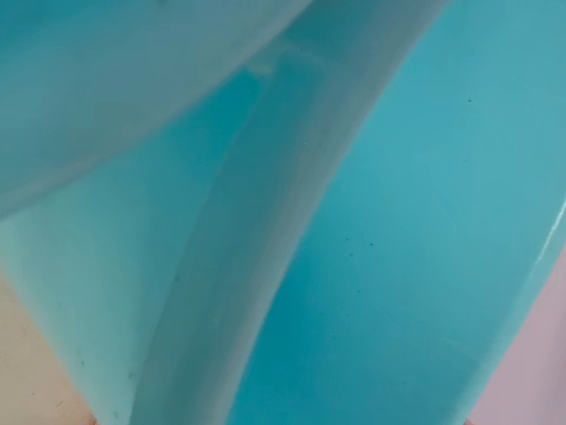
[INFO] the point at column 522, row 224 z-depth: 8.4 in
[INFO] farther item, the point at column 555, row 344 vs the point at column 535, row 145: the point at column 555, row 344
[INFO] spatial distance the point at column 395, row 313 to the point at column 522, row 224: 2.2 in
